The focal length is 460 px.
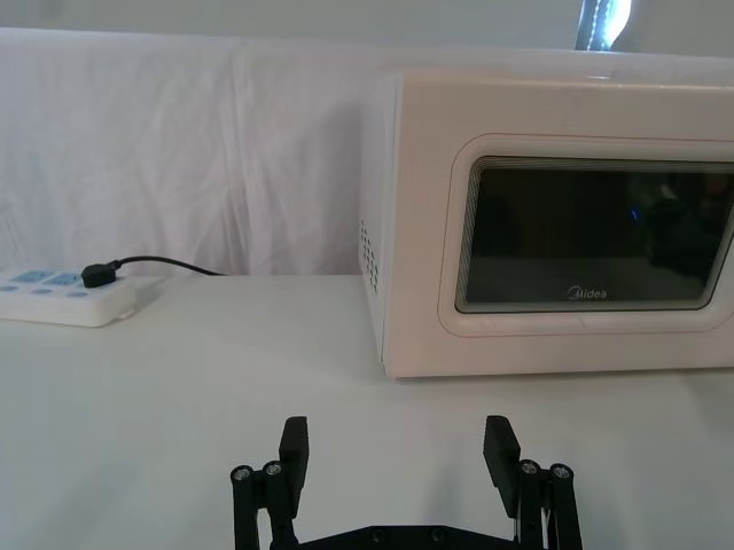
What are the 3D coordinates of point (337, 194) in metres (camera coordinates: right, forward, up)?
(-0.048, 0.657, 0.117)

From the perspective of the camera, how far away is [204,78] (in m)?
0.594

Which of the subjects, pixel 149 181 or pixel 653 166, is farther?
pixel 149 181

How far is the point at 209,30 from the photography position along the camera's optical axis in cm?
76.3

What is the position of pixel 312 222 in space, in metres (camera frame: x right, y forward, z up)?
(-0.086, 0.668, 0.077)

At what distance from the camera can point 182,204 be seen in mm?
644

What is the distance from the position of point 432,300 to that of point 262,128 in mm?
394

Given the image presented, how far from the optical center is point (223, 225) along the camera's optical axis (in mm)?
660

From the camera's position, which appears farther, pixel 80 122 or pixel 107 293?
pixel 80 122

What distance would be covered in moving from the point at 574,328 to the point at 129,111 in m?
0.599

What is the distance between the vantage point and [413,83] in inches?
11.54

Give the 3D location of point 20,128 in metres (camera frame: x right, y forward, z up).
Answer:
(-0.463, 0.594, 0.194)

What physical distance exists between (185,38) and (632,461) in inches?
26.35

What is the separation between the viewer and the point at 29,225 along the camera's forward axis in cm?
63.6

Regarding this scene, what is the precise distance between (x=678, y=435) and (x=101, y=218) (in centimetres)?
71.3

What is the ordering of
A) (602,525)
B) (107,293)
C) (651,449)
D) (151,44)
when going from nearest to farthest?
(602,525), (651,449), (107,293), (151,44)

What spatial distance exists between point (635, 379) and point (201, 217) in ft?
1.870

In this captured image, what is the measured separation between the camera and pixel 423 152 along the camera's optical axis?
0.312 metres

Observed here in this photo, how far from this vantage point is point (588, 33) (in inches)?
33.22

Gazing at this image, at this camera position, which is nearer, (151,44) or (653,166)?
(653,166)

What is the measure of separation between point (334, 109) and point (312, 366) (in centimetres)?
36.9

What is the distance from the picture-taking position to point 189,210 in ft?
2.127

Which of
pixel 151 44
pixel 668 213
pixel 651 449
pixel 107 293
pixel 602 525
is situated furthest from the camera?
pixel 151 44
